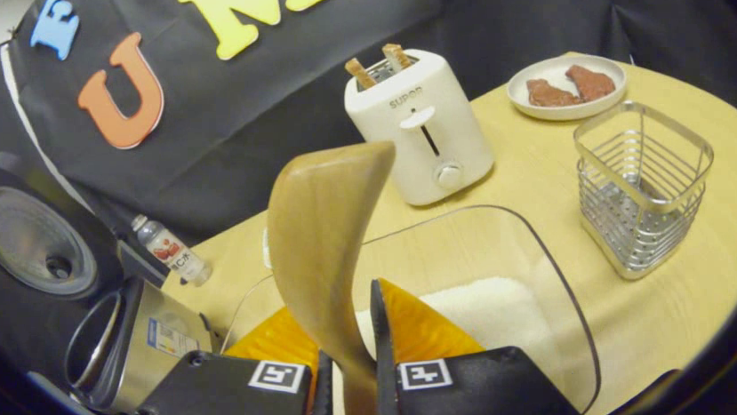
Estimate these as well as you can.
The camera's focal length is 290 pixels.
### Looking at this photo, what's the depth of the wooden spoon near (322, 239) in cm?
7.1 cm.

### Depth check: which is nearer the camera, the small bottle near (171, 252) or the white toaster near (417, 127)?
The white toaster.

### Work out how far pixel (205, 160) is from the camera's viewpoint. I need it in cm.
62.2 cm.

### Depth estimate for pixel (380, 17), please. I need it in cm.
46.9 cm.

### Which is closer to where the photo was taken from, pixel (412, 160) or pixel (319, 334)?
Pixel (319, 334).

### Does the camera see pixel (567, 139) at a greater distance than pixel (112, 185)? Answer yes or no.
No.

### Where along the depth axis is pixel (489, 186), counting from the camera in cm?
32.9 cm.

